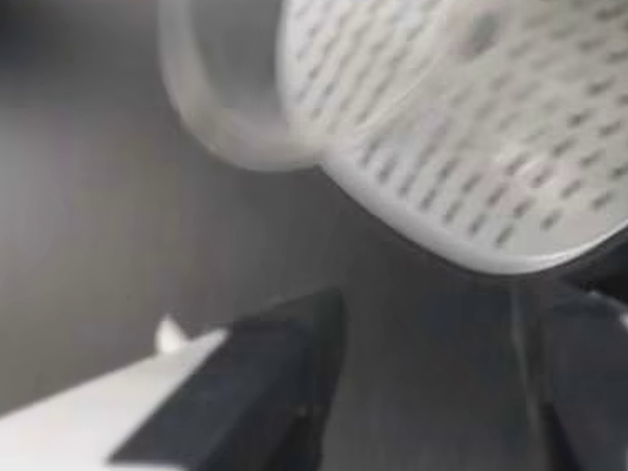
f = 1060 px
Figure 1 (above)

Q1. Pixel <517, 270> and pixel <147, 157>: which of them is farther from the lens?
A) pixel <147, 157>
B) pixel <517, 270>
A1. A)

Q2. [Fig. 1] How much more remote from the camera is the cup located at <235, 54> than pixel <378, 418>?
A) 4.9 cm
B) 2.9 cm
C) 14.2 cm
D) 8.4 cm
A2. D)

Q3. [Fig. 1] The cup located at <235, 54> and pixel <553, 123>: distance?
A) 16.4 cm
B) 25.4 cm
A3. A)

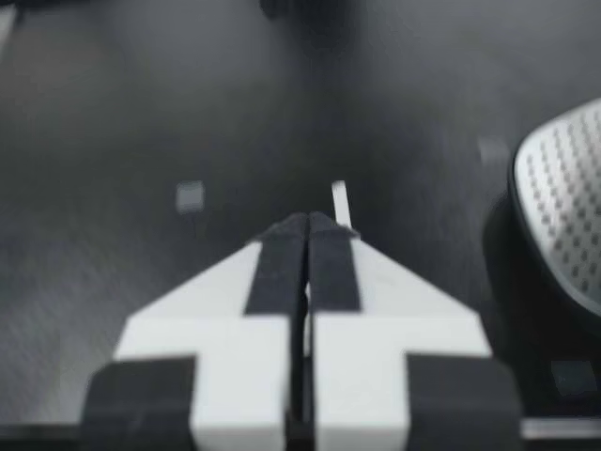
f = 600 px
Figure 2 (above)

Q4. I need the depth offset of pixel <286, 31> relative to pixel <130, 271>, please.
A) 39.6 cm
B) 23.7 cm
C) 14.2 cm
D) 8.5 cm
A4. C)

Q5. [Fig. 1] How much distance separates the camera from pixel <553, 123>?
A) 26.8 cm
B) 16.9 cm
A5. A)

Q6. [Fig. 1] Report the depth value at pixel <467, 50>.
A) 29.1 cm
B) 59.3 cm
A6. A)

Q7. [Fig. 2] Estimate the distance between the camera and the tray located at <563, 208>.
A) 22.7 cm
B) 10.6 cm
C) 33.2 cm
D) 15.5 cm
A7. C)

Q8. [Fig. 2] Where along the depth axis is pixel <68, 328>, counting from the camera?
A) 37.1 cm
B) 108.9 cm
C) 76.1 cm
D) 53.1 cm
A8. A)

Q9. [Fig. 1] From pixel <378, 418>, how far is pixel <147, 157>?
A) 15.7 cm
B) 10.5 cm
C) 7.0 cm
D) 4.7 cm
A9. A)

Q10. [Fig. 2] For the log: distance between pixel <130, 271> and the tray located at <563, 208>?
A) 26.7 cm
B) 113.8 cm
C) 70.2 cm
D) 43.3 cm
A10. A)

